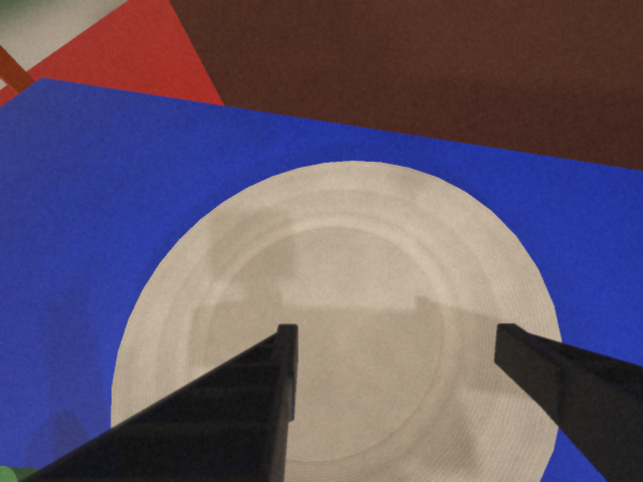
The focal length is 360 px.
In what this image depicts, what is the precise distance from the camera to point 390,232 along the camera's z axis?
249 mm

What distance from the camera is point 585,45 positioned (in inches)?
18.49

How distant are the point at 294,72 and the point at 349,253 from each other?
636 millimetres

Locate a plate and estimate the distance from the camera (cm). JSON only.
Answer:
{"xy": [366, 318], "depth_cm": 21.8}

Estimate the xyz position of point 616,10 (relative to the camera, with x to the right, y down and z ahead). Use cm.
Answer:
(35.4, -27.7, 42.7)

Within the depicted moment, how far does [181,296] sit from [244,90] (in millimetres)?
768

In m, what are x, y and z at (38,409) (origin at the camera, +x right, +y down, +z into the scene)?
(-0.193, 0.115, 0.242)

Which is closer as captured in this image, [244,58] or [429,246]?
[429,246]

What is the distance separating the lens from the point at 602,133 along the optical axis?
546mm

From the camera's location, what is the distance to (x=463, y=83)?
1.948ft

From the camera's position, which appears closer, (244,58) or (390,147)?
(390,147)

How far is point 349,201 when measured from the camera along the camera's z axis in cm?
26.8

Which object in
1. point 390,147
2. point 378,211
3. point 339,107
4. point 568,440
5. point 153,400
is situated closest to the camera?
point 568,440

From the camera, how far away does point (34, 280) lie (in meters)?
0.319

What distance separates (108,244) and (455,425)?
31.2 centimetres

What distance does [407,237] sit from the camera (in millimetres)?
242

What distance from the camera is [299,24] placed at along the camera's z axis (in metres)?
0.661

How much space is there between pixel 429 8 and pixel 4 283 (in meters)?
0.627
